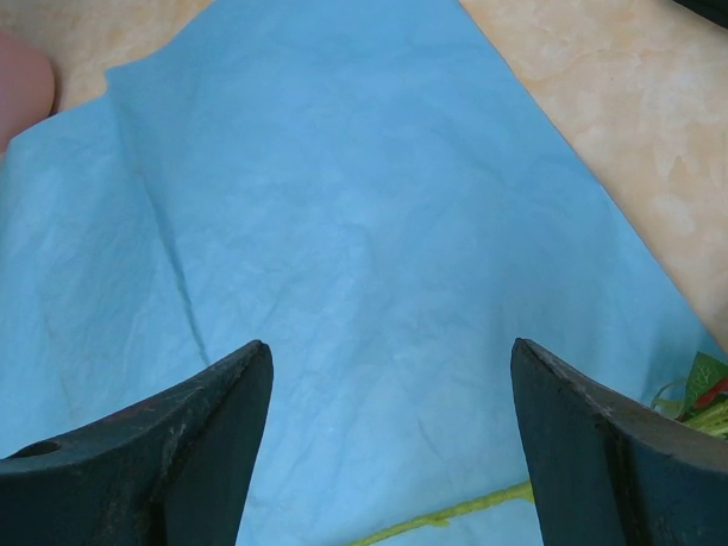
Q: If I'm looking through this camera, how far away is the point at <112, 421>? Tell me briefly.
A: Roughly 3.6 inches from the viewpoint.
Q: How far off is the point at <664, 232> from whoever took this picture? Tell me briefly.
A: It's about 9.6 inches away.
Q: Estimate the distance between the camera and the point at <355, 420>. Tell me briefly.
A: The point at <355, 420> sits about 11.7 inches away.
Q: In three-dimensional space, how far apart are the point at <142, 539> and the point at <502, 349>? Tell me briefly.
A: I'd say 8.6 inches.
